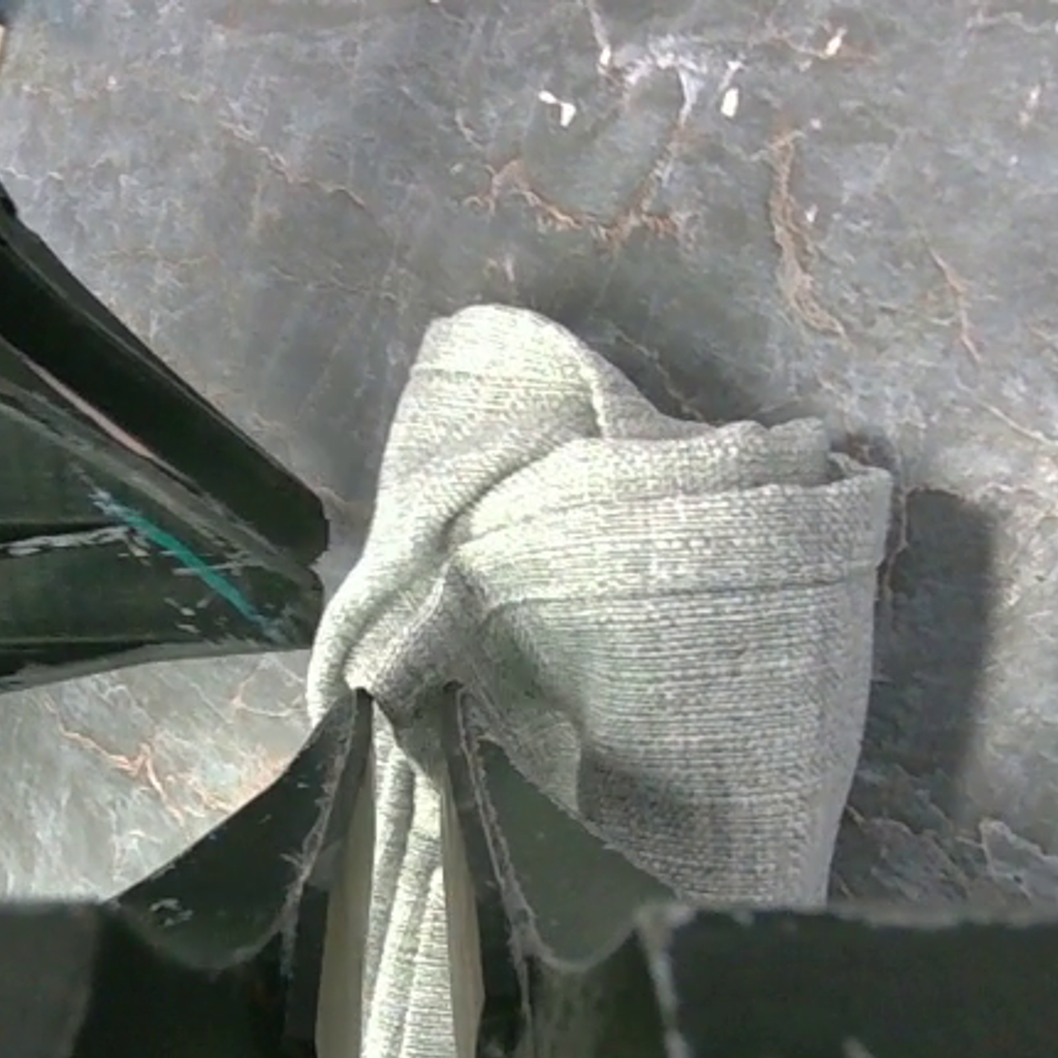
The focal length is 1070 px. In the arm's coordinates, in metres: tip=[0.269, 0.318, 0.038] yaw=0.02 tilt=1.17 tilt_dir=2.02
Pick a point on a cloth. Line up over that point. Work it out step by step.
Cloth: pixel (616, 572)
Where the gripper would land: (415, 713)
Offset right in the picture ≈ 0.032 m
Offset up in the picture ≈ 0.017 m
Picture right, in the arm's axes = (cos(yaw), sin(yaw)) = (cos(0.02), sin(0.02)) = (1.000, 0.020)
Picture up, in the arm's axes = (-sin(yaw), cos(yaw)) = (-0.020, 1.000)
Move = offset right × picture right + offset up × picture up = 0.032 × (1.000, 0.020) + 0.017 × (-0.020, 1.000) = (0.032, 0.018) m
Target = tip + move = (0.269, 0.318) + (0.032, 0.018) = (0.301, 0.336) m
Distance to move = √(0.032² + 0.018²) = 0.037 m
Already lined up (within 0.02 m)? 0.037 ≥ 0.02, so no
